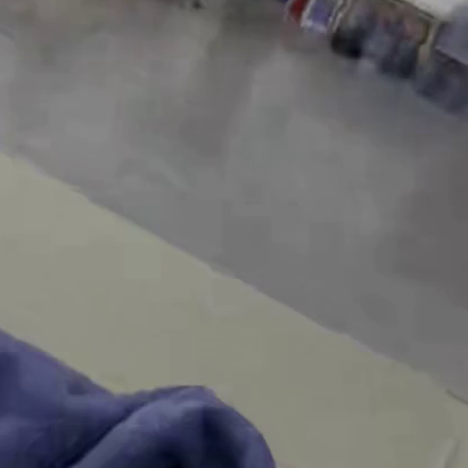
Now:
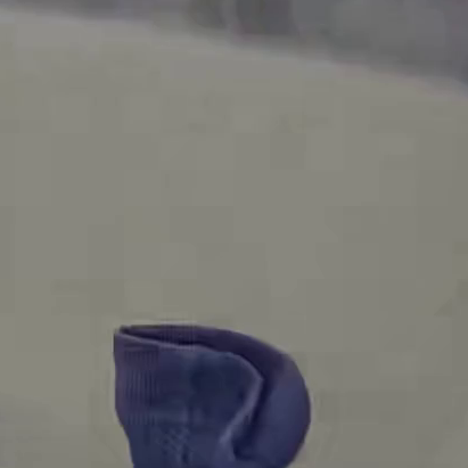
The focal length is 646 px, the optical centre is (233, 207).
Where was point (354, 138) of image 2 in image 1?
[233, 392]
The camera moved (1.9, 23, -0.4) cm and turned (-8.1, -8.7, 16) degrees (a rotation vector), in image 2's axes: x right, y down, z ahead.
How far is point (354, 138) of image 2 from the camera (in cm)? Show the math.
Match in image 1: (233, 392)
Lens distortion: too large to triangulate
Depth by eye ≈ 101.3 cm
